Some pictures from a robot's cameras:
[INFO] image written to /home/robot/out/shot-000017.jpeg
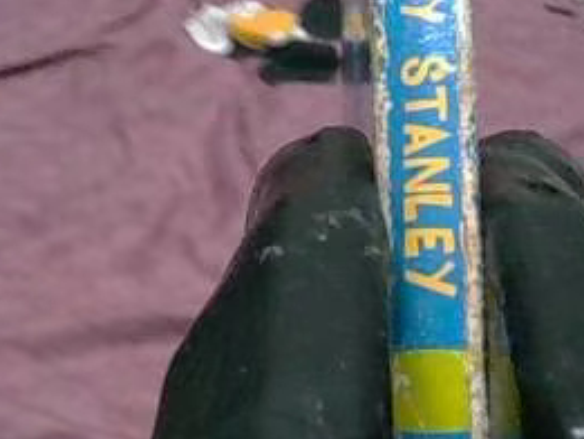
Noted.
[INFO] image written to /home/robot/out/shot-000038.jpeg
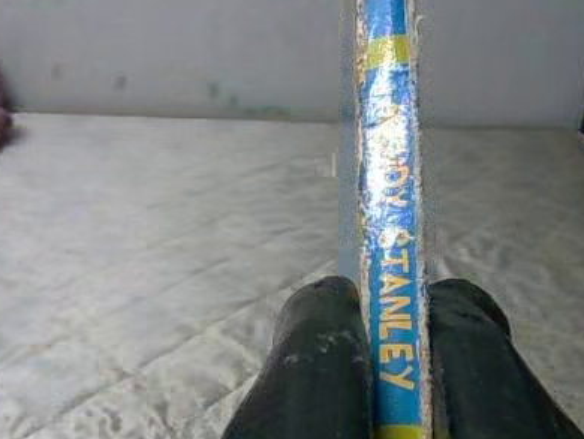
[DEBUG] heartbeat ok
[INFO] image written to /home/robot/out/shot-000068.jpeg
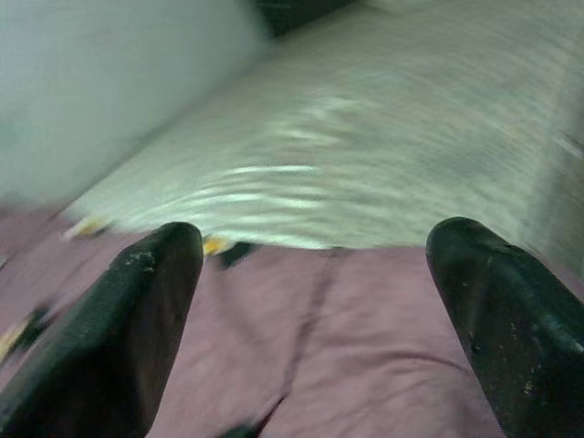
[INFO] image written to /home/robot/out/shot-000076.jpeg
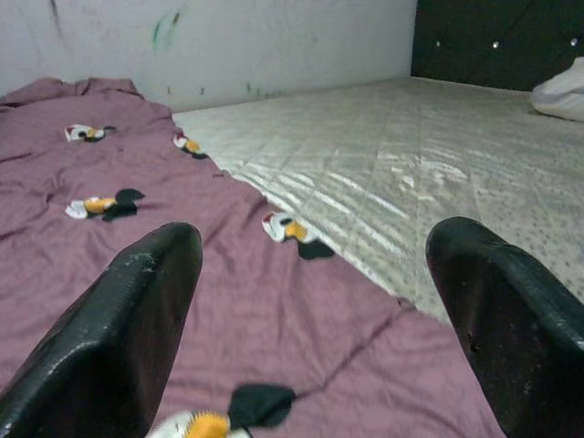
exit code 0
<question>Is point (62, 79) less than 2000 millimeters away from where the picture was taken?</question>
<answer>Yes.</answer>
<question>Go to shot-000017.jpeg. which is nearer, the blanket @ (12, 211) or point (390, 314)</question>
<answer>Point (390, 314).</answer>
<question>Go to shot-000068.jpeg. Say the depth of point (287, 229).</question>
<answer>442 millimeters.</answer>
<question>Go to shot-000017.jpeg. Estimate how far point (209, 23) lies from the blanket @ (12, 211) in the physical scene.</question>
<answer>204 millimeters.</answer>
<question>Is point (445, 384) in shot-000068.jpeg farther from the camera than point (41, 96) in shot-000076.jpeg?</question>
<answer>No.</answer>
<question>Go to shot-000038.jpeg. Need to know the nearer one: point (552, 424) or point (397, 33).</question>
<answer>Point (552, 424).</answer>
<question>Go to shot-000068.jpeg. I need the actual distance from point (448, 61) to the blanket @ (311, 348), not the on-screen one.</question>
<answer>517 millimeters.</answer>
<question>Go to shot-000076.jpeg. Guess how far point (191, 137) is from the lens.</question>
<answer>1030 millimeters.</answer>
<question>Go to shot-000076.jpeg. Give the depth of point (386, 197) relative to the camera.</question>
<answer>647 millimeters.</answer>
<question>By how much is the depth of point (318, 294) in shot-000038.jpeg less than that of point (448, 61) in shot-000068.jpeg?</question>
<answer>490 millimeters.</answer>
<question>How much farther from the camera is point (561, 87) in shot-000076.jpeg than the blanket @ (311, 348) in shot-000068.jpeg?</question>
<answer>773 millimeters.</answer>
